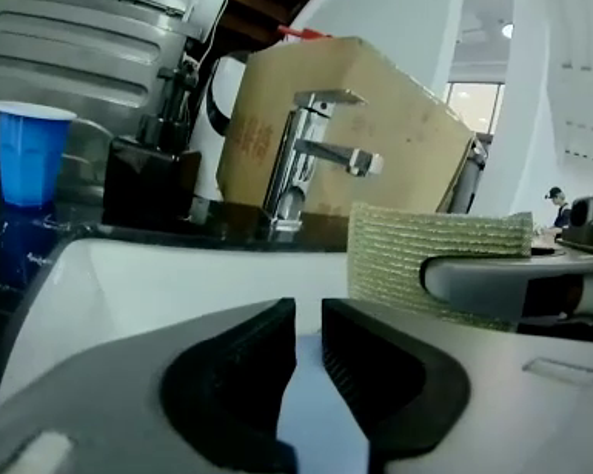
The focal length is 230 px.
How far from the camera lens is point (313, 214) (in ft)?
1.283

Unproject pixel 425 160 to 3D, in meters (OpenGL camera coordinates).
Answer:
(0.302, 0.167, -0.474)

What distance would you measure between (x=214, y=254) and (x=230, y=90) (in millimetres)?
1094

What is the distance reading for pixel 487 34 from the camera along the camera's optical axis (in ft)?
7.407

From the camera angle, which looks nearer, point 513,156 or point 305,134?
point 305,134

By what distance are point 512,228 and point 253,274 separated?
0.230 metres

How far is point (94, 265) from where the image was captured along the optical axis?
0.170 metres

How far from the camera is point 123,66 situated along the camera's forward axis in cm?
32.4

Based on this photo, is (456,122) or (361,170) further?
(456,122)

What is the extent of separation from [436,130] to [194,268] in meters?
0.536

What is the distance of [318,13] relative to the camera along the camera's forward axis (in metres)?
1.238

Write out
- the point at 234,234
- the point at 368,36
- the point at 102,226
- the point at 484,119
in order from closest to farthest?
the point at 102,226 < the point at 234,234 < the point at 368,36 < the point at 484,119

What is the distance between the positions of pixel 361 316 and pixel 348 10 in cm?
168.1

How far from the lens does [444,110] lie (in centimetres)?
41.3

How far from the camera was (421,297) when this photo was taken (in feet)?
0.441

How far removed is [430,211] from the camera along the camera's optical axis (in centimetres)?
61.4

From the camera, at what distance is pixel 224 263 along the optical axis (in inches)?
9.26

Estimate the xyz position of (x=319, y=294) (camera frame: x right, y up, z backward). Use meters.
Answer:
(0.030, -0.077, -0.313)

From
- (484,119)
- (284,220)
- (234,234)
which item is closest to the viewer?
(234,234)

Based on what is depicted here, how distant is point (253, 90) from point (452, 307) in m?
0.617

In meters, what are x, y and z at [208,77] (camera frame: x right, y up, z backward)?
(-0.530, 0.909, -1.106)

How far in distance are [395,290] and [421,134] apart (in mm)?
418
